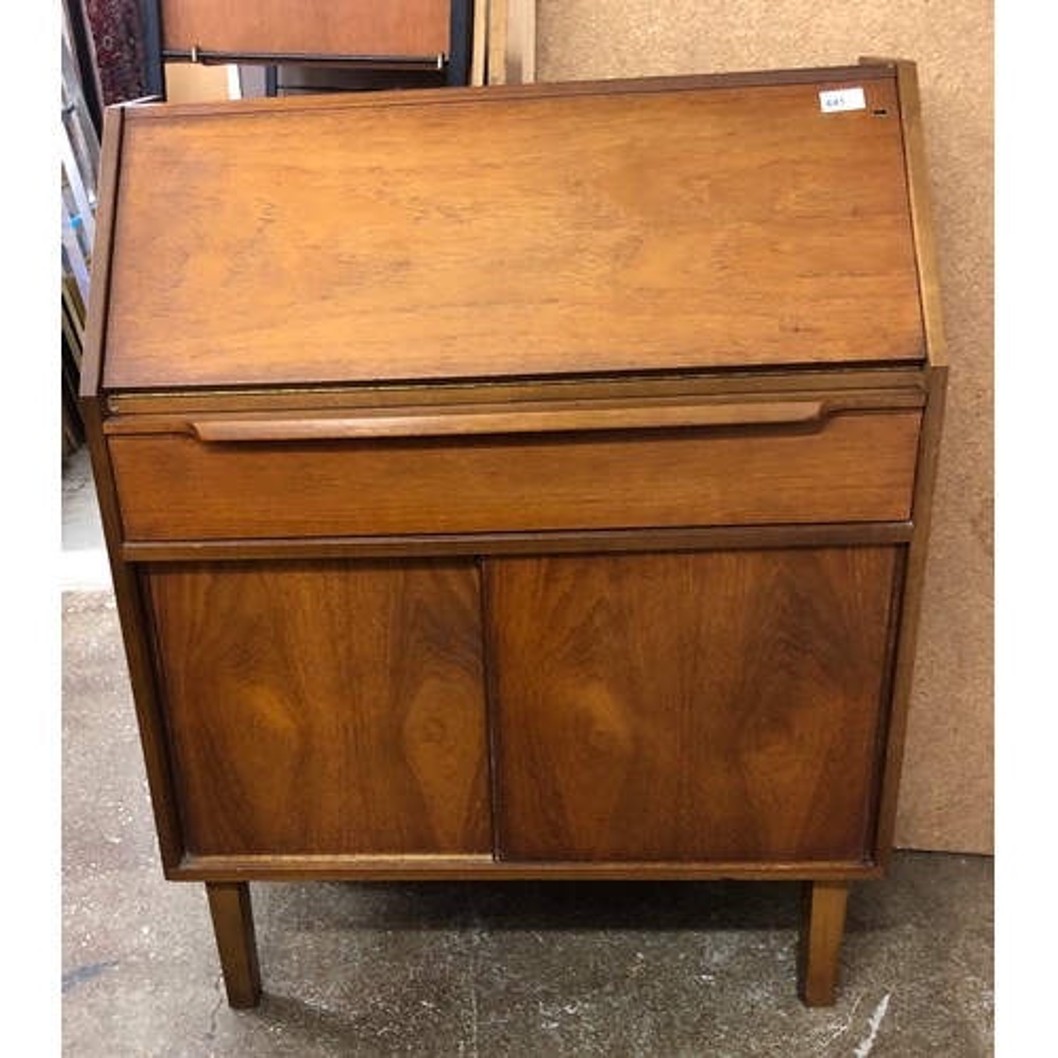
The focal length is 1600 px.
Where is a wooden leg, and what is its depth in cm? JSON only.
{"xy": [235, 942], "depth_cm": 168.3}
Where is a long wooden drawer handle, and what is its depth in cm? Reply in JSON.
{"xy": [494, 420], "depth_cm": 139.8}
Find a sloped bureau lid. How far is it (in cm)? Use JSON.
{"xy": [511, 231], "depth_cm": 143.2}
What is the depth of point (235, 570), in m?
1.480
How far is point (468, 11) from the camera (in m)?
1.607
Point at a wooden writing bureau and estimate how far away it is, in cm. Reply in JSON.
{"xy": [523, 481], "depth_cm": 142.8}
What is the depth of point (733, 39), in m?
1.634
